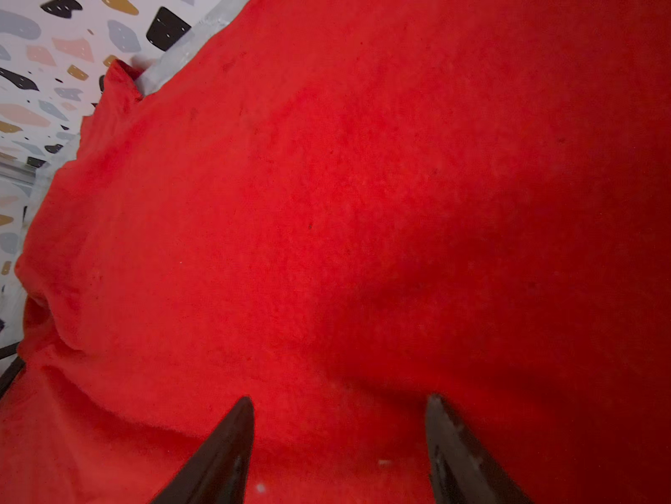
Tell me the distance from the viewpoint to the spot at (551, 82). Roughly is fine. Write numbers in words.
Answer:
nine centimetres
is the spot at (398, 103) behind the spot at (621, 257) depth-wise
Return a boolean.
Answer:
true
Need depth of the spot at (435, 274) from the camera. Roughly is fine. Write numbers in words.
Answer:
ten centimetres
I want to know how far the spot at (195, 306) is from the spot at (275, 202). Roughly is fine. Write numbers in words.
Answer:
eight centimetres
